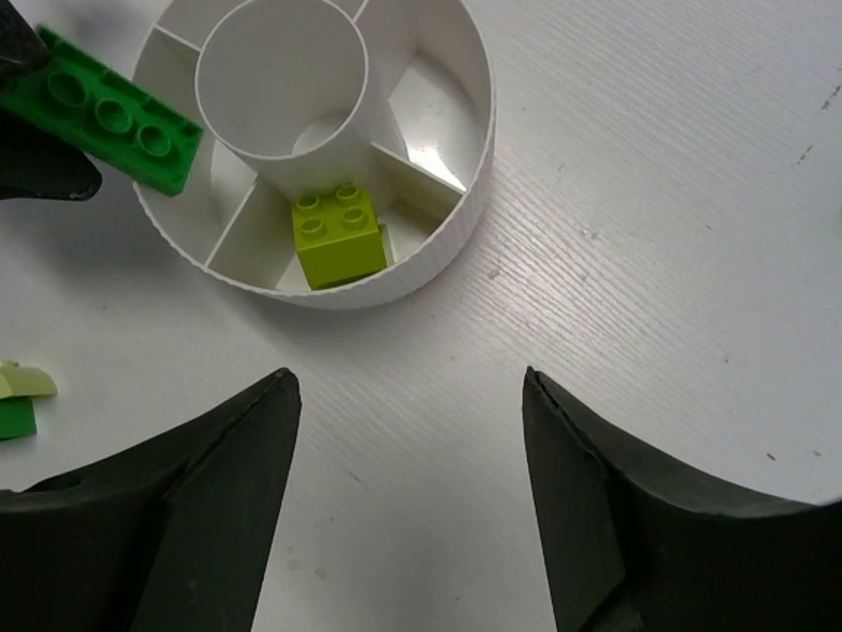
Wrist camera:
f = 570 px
need width of the lime green brick near (337,232)
Give it in metres. Answer in JSON. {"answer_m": 0.031}
Give an estimate of the distance between the lime green brick near (337,232) and the white divided dish near (327,75). Give it in metres. Answer in JSON. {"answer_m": 0.082}
How far does the white divided dish lie from the point of view of this shot? Give it in metres. Answer in JSON. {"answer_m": 0.248}
